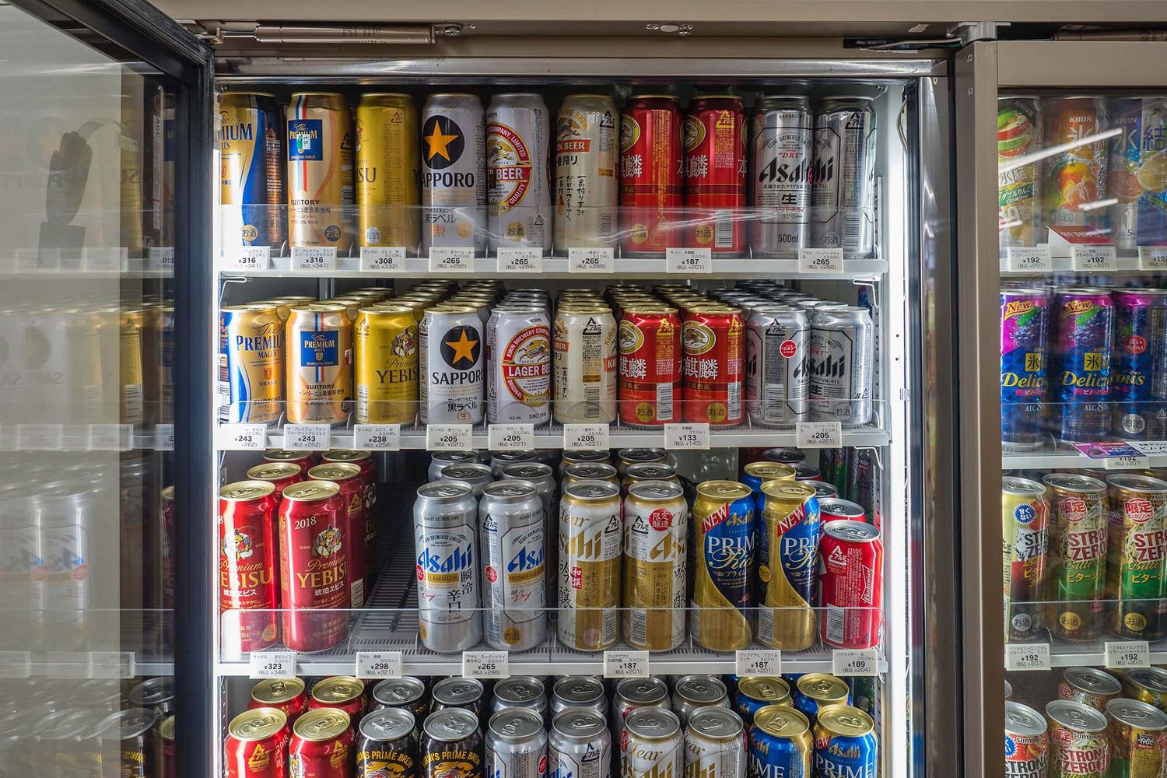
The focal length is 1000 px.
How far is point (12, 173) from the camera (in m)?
0.994
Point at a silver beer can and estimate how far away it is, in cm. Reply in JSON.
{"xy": [513, 565], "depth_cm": 99.5}
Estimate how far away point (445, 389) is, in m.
0.997
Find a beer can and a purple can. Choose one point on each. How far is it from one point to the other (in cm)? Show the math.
Beer can: pixel (447, 567), depth ≈ 99.5 cm
Purple can: pixel (1024, 368), depth ≈ 101.3 cm
Gap across the image ≈ 61.5 cm
Depth gap = 101.3 - 99.5 = 1.8 cm
Distance = √(gap across the image² + depth gap²) = √(61.5² + 1.8²) = 61.5 cm
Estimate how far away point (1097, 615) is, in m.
1.017
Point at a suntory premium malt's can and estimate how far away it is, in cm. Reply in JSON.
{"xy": [320, 172], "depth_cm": 100.5}
